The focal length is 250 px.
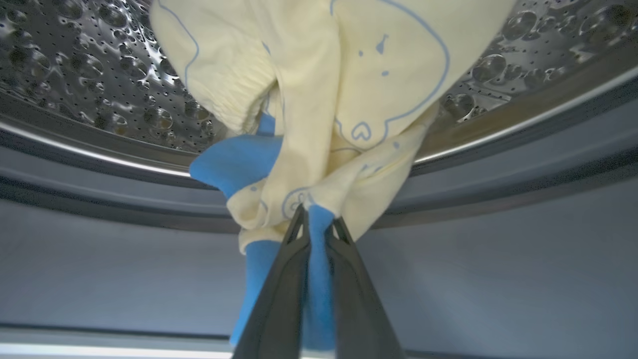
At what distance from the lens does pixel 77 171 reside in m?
0.131

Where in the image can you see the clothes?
(349,75)

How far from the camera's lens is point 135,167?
150 millimetres

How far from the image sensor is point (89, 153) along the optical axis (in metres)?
0.138

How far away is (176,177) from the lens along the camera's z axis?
0.521 ft

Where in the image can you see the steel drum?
(75, 75)

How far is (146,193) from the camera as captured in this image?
0.147 meters

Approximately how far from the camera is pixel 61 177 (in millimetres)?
124
